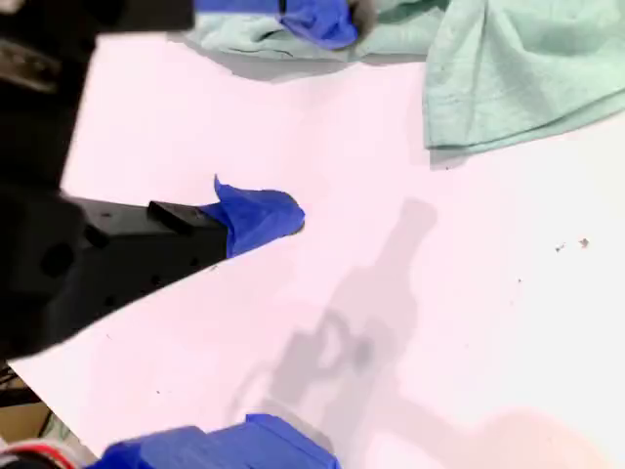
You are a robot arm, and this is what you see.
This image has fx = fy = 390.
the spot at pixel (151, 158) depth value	10.7 inches.
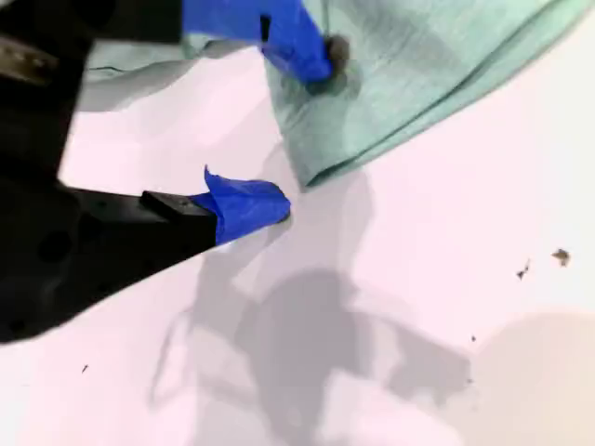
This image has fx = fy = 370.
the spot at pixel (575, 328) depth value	2.5 inches.
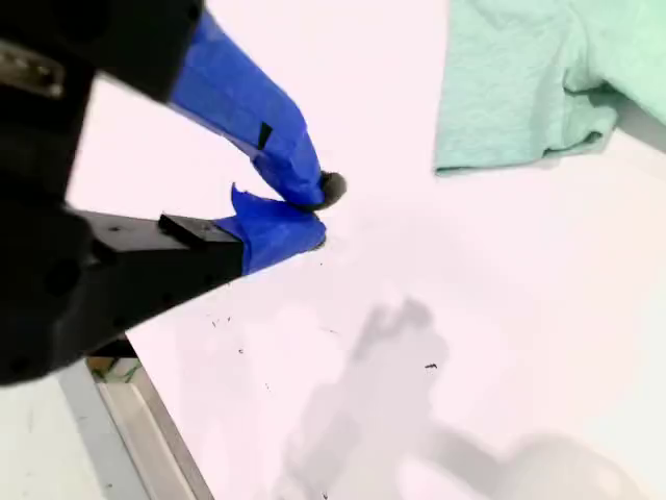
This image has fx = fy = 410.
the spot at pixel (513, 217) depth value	6.0 inches.
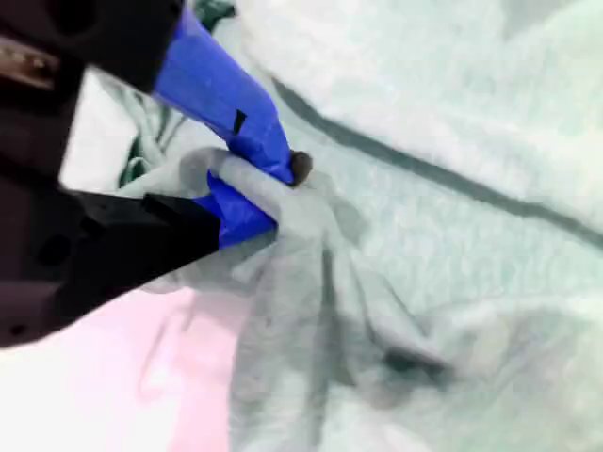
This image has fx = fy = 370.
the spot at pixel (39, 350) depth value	7.7 inches.
